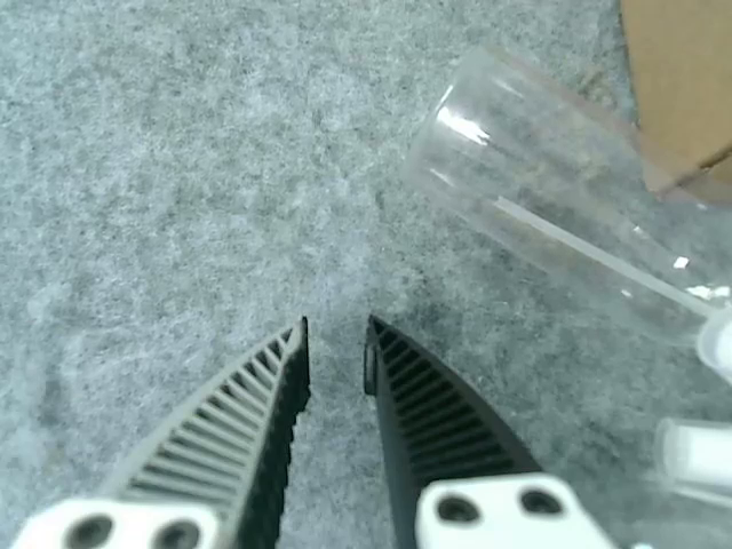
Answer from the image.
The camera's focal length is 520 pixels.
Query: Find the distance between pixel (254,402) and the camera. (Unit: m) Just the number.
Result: 0.105
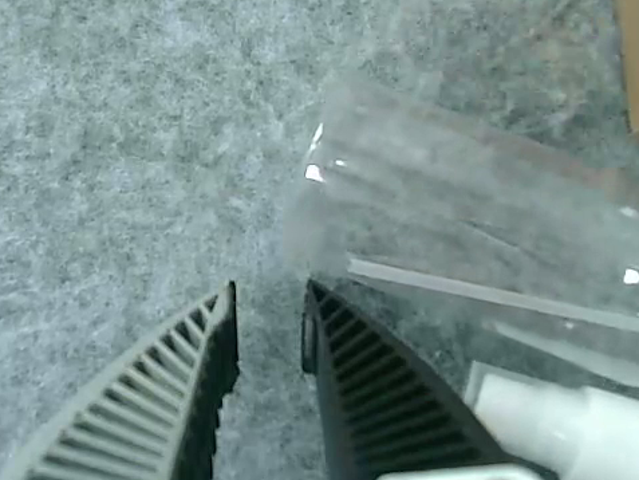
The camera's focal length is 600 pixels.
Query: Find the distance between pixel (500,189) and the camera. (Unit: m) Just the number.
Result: 0.169
